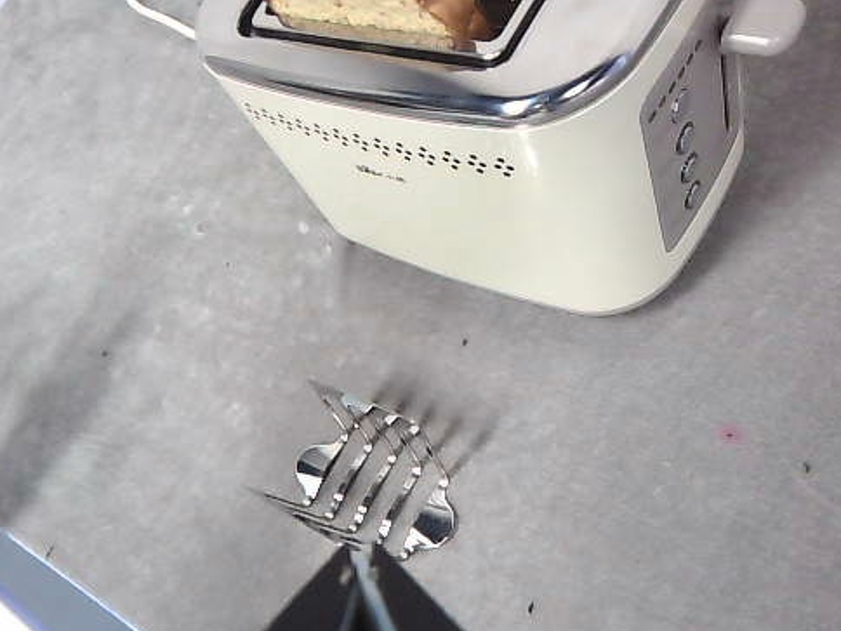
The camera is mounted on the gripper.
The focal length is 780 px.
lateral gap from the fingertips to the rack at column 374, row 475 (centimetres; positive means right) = 0.8
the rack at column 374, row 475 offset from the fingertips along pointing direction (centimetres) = 31.8
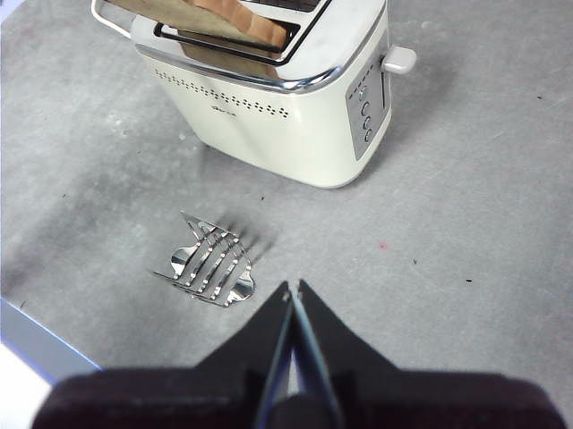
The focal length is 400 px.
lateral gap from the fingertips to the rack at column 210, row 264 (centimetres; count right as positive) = -9.7
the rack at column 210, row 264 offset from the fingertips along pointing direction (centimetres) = 31.1
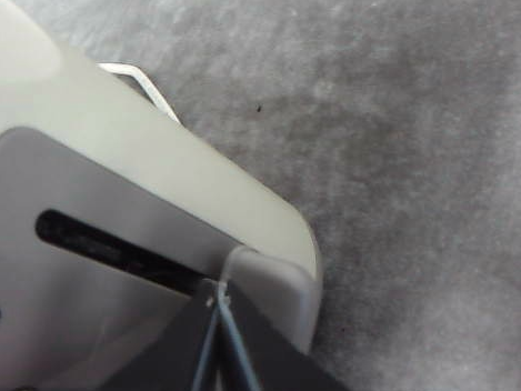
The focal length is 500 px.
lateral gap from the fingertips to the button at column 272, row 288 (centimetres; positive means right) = 1.6
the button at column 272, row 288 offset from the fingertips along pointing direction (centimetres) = 3.6
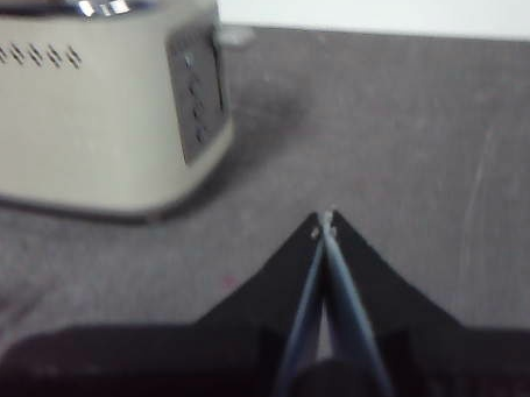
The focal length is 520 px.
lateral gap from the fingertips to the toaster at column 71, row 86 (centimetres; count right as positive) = -16.4
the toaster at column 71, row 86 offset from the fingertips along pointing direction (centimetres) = 22.2
